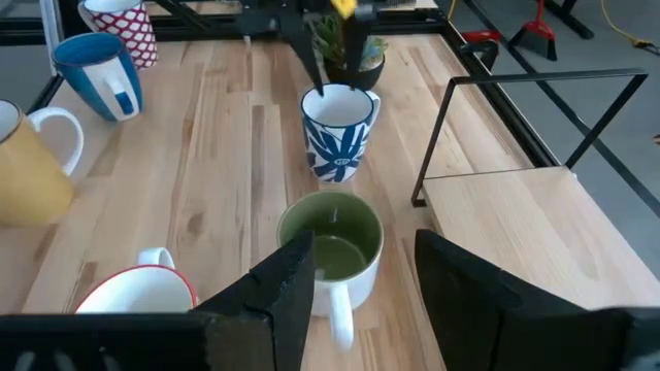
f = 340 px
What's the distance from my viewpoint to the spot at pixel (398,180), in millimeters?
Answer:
458 mm.
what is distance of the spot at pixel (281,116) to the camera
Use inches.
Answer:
20.8 in.
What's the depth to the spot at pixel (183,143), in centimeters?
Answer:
48.0 cm.
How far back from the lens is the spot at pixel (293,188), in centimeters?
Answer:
44.0 cm.
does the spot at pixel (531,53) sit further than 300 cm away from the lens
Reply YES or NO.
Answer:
NO.
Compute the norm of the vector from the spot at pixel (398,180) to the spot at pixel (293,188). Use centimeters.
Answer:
14.3 cm.
